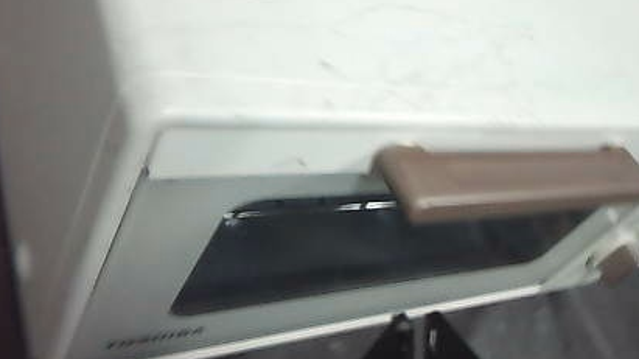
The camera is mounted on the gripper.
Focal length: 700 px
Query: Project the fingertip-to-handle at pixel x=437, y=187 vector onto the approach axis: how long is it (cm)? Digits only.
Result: 10.5
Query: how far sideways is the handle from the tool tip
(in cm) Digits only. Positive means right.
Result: 0.6
